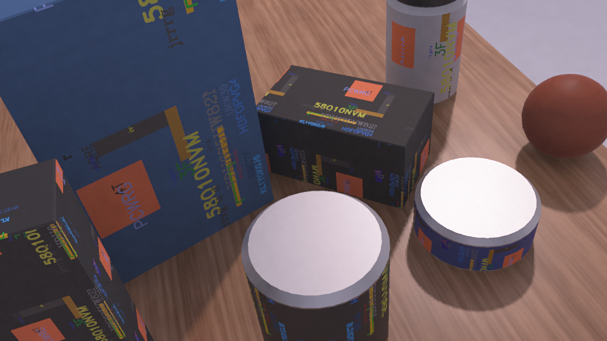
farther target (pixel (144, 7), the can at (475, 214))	The can at (475, 214)
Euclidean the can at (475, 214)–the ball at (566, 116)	11cm
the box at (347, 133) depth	40cm
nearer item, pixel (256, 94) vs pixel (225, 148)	Pixel (225, 148)
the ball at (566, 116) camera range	41cm
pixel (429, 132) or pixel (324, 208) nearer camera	Pixel (324, 208)
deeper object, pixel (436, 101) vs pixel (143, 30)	Pixel (436, 101)
